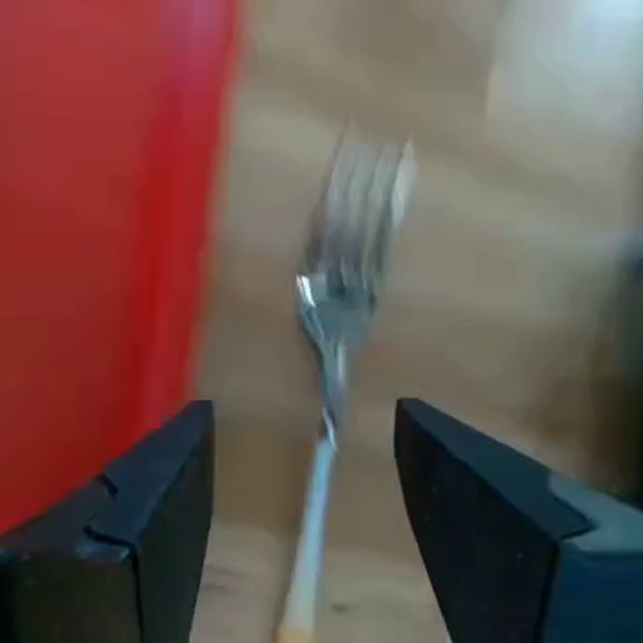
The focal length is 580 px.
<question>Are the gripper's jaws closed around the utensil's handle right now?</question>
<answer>No, the jaws are open on either side of it.</answer>
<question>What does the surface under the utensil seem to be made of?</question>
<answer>Light-coloured wood</answer>
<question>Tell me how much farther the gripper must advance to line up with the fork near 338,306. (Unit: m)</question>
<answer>0.089 m</answer>
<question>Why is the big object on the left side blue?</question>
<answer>It's actually red.</answer>
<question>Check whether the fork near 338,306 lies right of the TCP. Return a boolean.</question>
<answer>true</answer>
